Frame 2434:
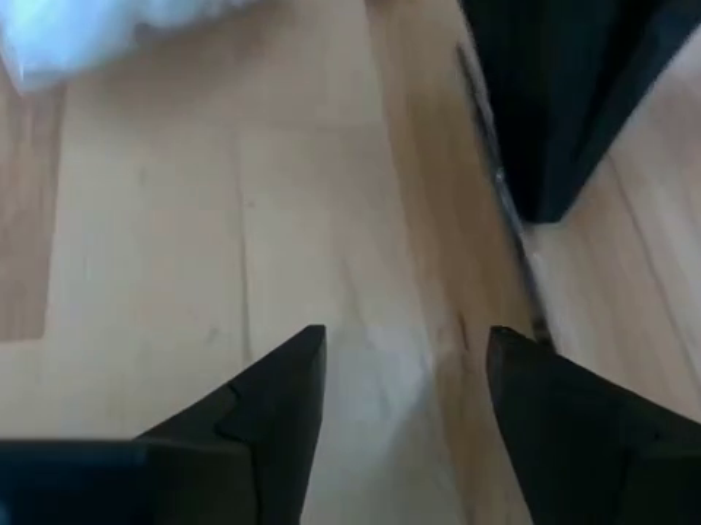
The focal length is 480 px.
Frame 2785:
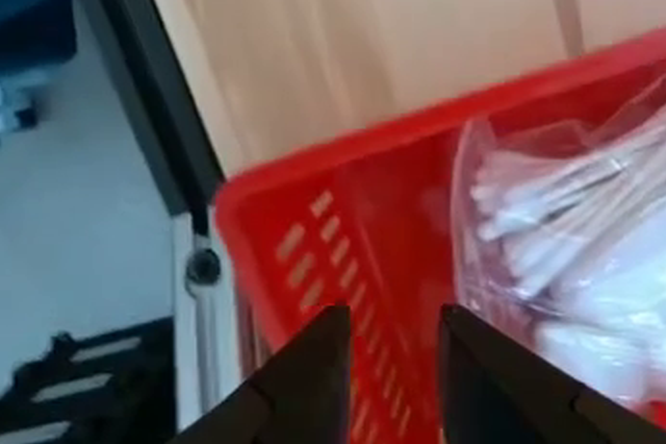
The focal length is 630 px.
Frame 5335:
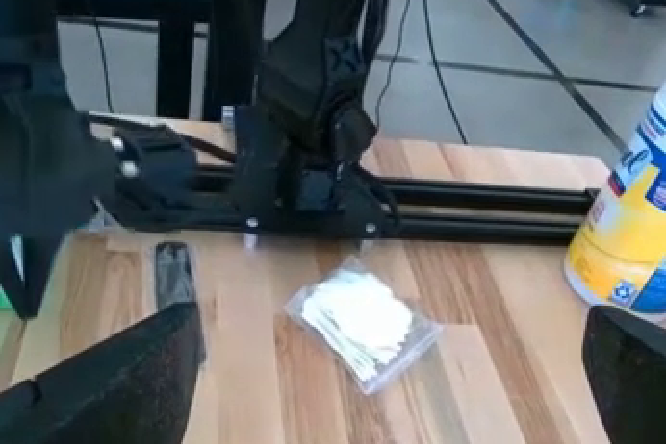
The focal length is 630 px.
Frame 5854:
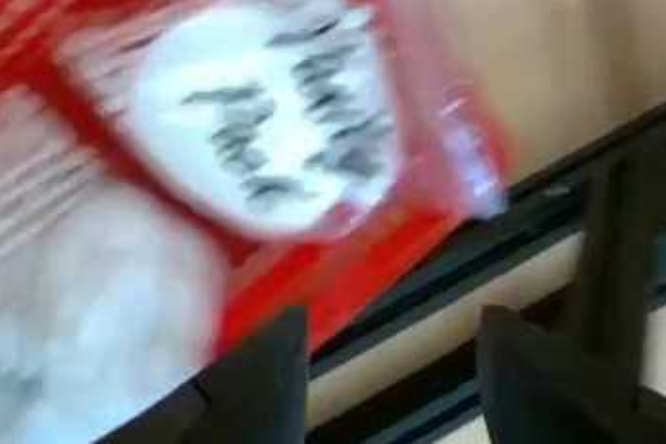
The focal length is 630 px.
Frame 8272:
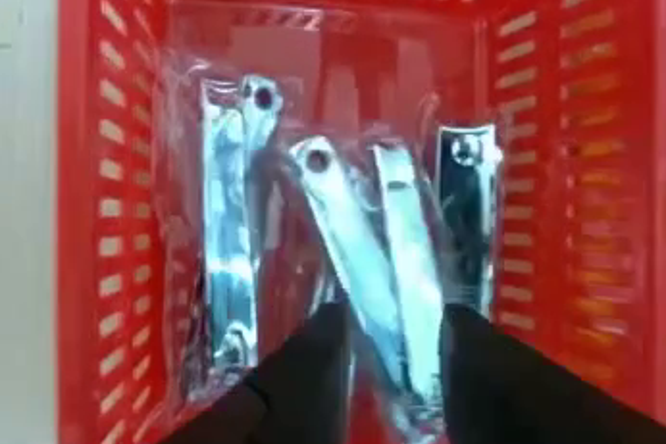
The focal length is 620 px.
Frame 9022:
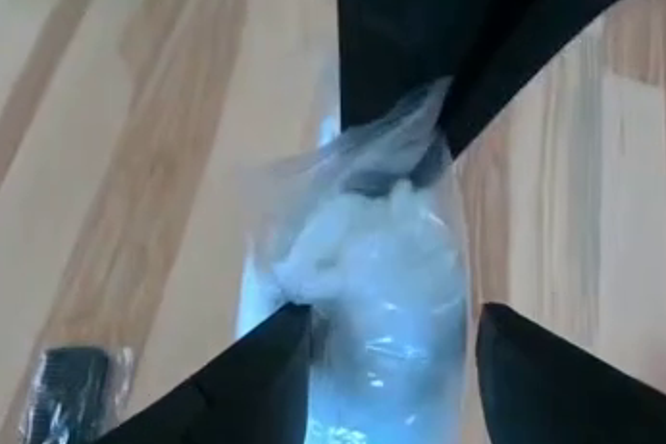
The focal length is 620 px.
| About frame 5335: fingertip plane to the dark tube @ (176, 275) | 36.2 centimetres. |
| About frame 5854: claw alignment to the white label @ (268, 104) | Left by 2.7 centimetres; up by 3.0 centimetres. |
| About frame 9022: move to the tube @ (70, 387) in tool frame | Left by 12.5 centimetres; down by 10.4 centimetres; forward by 12.9 centimetres. |
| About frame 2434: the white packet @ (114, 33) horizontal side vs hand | Left. |
